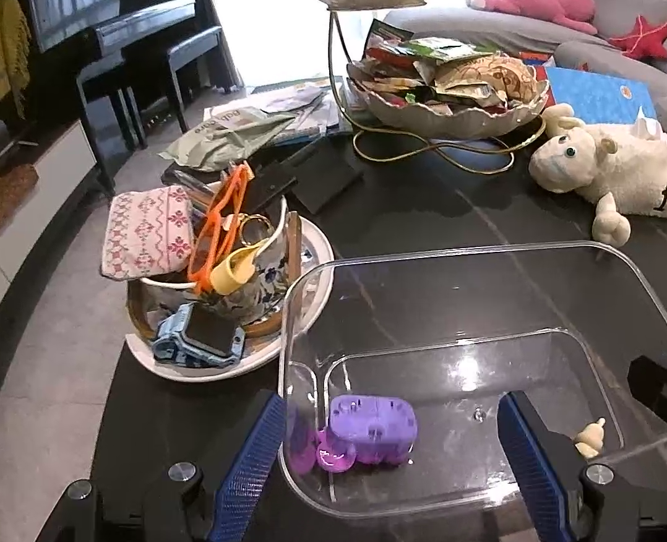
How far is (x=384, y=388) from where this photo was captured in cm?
26.9

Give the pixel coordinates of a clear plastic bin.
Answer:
(643, 293)

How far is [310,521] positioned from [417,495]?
0.071 m

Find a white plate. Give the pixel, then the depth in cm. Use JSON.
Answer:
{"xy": [257, 360], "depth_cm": 27.5}

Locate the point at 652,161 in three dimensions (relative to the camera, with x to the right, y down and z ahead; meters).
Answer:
(0.382, -0.147, 0.333)

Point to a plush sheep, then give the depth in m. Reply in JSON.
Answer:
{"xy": [617, 171], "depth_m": 0.345}

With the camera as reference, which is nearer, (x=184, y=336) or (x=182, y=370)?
(x=184, y=336)

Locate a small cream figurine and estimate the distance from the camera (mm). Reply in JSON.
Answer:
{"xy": [589, 435], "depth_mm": 193}

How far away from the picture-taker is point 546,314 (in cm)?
29.1

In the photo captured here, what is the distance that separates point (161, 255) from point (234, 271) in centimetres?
8.1

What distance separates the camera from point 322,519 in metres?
0.207

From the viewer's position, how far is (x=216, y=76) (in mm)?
2250

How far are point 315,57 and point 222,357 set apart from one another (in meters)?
2.467

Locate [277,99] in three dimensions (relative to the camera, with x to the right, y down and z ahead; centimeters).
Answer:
(-11.3, -32.1, 66.4)

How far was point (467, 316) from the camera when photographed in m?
0.303

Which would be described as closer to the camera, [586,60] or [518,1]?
[586,60]

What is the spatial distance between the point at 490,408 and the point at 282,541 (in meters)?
0.172

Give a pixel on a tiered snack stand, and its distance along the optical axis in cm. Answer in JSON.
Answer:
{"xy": [443, 102], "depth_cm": 39.1}

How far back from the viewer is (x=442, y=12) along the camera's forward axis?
1.563 metres

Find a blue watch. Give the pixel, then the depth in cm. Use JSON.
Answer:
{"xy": [200, 341], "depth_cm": 25.5}

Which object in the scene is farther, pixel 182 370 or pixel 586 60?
pixel 586 60

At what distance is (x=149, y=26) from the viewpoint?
1343mm

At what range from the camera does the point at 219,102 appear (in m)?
2.114
